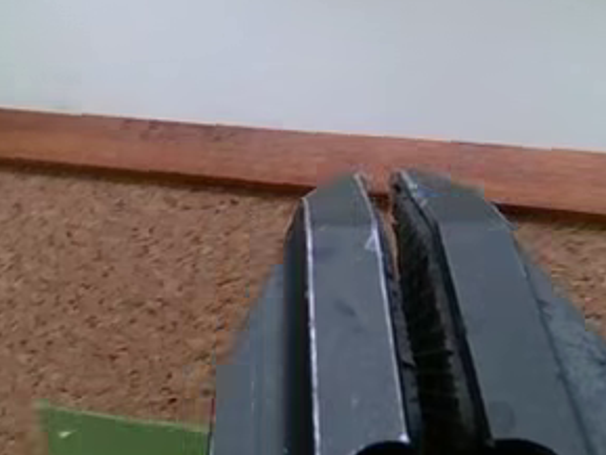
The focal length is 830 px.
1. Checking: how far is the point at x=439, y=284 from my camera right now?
0.074 m
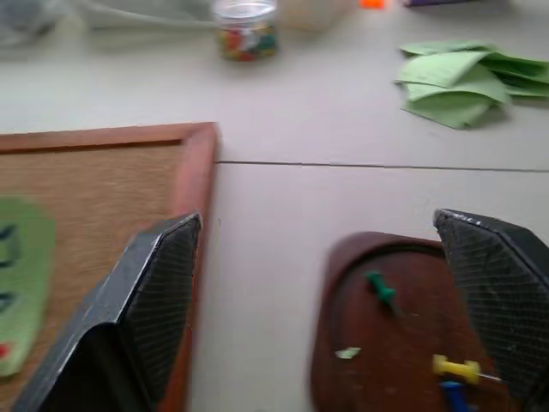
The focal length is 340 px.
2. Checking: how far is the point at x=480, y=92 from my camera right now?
0.239 m
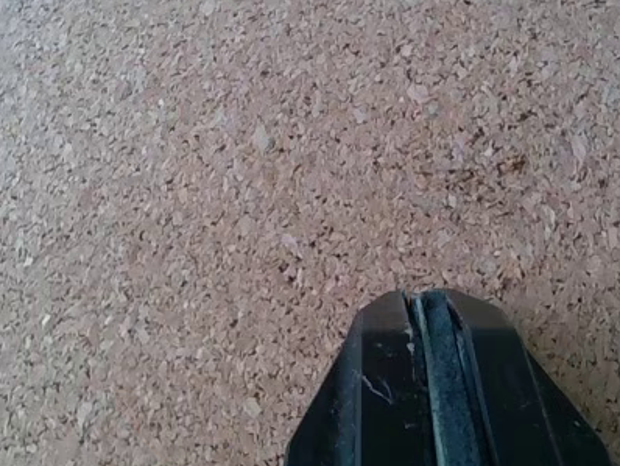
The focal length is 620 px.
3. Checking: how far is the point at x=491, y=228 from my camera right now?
0.109 m
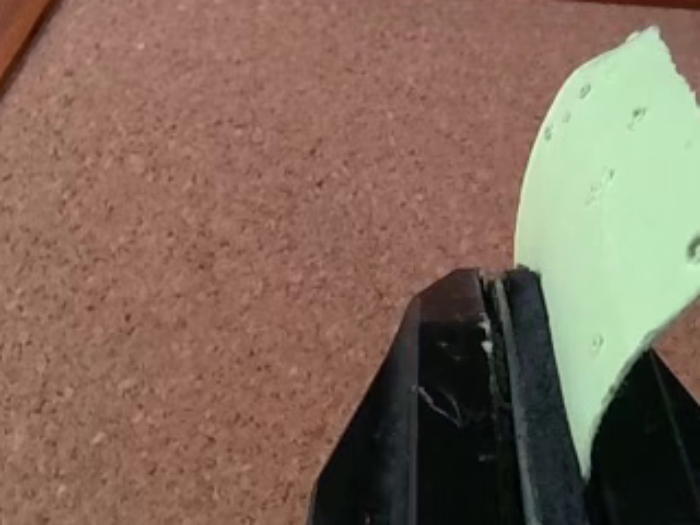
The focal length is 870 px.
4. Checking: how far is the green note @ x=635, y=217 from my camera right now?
0.069 m
